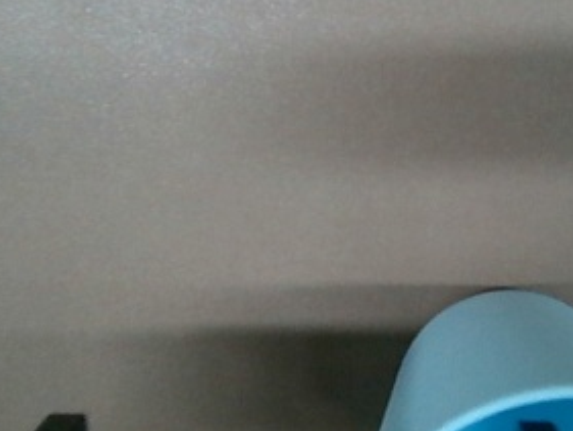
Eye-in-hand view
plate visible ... no
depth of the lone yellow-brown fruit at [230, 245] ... not in frame
